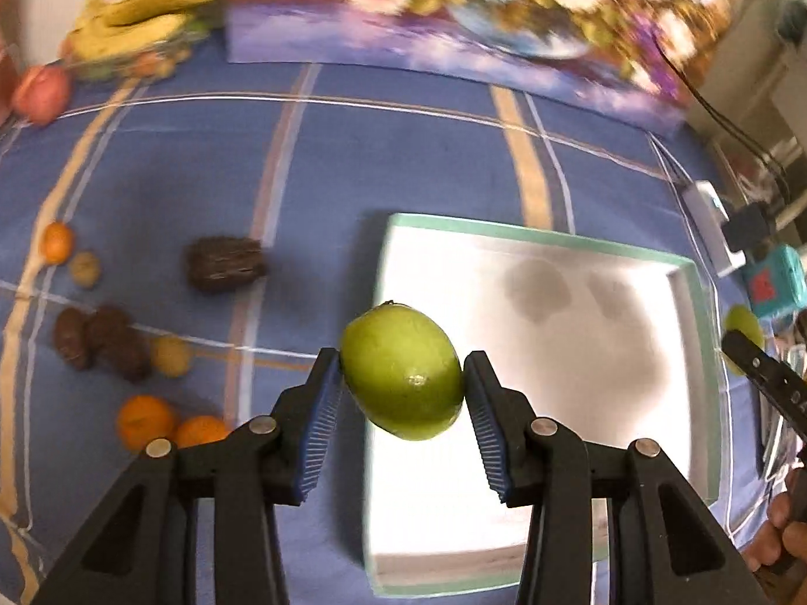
<question>I'm trying to tell which is farther from the camera, the round lime-green fruit or the blue plaid cloth.</question>
<answer>The blue plaid cloth.</answer>
<question>i wonder if the round lime-green fruit is wider than 2 cm
Answer yes or no.</question>
<answer>Yes.</answer>
<question>If I drew a straight line from the blue plaid cloth at pixel (x=288, y=156) to the oranges at pixel (x=146, y=422), how long would it be?</question>
<answer>21.8 cm.</answer>
